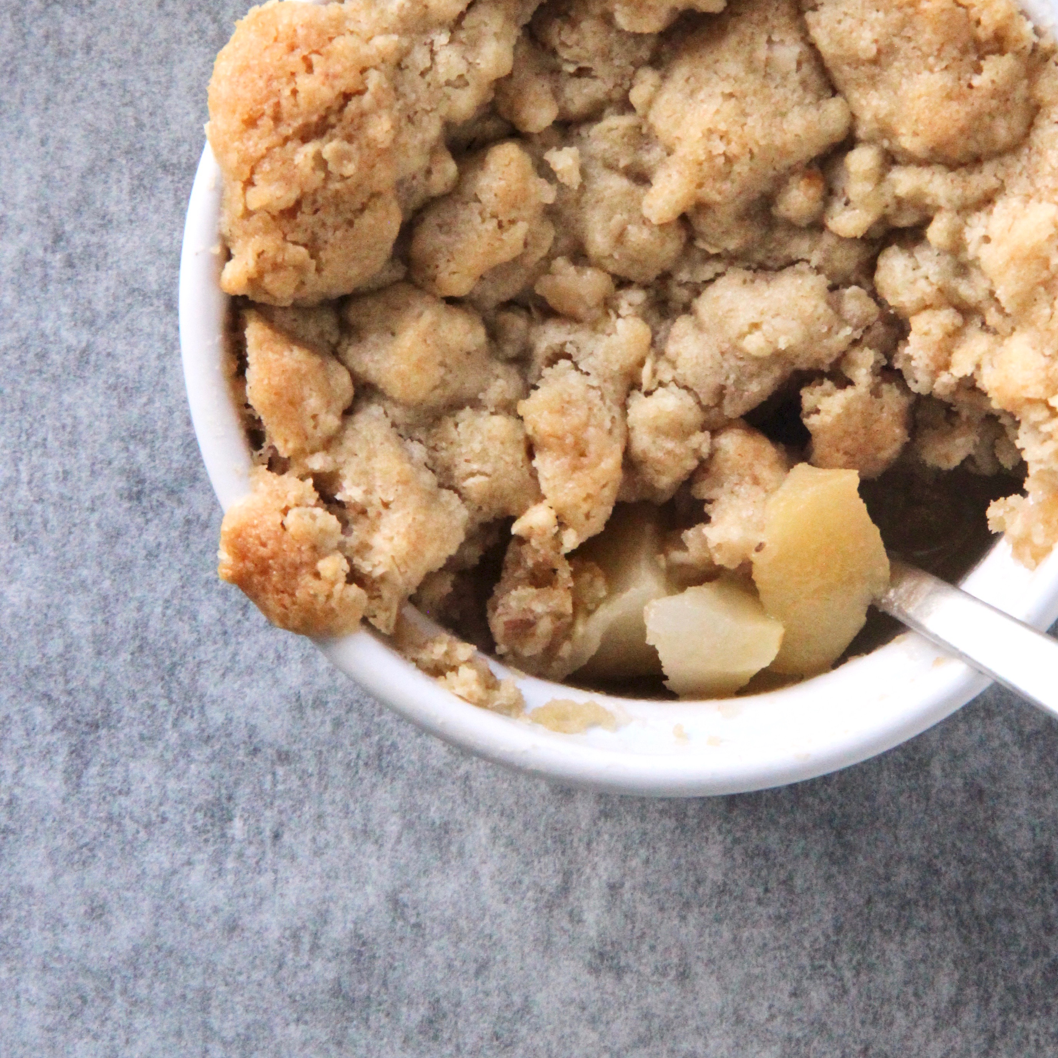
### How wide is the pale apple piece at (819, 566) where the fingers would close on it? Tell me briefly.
Maybe 1.3 cm.

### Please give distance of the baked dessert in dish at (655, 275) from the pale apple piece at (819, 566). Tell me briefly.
Around 3.2 cm.

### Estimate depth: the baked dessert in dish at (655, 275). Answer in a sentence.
It's roughly 26.0 cm from the lens.

